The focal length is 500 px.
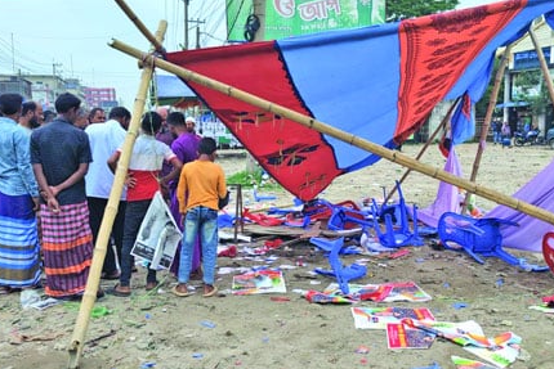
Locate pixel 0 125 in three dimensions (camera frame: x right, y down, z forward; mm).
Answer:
(-2369, -510, 4336)

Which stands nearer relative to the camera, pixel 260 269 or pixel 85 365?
pixel 85 365

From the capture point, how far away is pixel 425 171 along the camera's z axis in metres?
3.80

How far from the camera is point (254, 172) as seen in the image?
11.9 m

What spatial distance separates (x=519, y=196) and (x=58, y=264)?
14.4 feet

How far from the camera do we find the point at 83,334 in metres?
3.12

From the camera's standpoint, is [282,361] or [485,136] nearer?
[282,361]

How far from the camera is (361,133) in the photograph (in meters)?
5.25

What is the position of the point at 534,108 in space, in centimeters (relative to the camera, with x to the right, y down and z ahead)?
(1448, -428, 2799)

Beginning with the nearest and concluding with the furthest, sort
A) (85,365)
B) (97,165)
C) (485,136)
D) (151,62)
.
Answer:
(85,365)
(151,62)
(97,165)
(485,136)

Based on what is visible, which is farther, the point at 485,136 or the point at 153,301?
the point at 485,136

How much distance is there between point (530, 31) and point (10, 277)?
17.5 feet

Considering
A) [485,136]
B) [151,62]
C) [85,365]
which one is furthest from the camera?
[485,136]

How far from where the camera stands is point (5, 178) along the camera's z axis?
14.2 feet

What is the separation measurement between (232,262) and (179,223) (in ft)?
2.80

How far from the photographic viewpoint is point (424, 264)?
516cm

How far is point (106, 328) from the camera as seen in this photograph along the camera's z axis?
144 inches

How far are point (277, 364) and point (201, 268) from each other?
202cm

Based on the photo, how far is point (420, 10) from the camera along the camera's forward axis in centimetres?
2773

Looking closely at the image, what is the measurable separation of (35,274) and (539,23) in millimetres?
5537

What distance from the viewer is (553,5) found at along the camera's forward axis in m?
4.01

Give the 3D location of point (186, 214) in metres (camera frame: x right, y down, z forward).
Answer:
(-0.79, 0.26, 4.41)

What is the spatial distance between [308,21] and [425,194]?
8944mm
